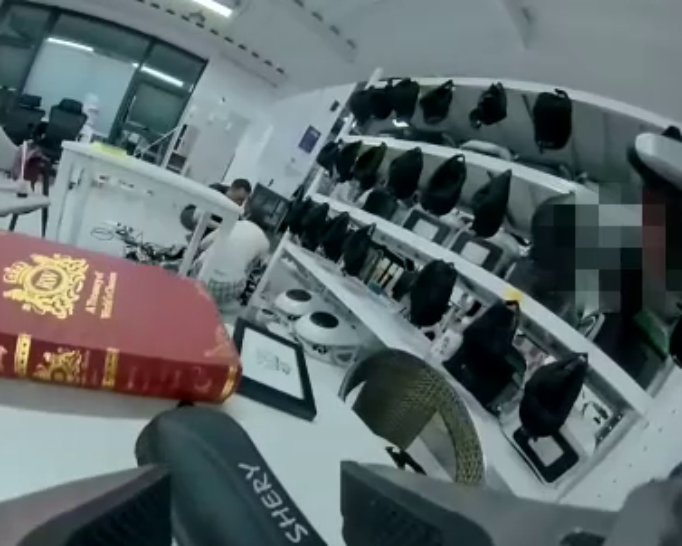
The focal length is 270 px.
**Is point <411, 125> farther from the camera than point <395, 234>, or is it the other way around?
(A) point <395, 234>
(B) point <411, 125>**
B

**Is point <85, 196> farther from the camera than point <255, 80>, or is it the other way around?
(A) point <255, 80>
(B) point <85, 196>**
A

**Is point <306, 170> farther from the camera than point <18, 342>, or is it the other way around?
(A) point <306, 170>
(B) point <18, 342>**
A

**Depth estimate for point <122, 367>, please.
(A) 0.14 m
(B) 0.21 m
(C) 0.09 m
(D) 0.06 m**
A

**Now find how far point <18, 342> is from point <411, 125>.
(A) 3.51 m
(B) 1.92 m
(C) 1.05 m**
B

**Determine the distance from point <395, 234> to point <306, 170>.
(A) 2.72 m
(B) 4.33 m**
B

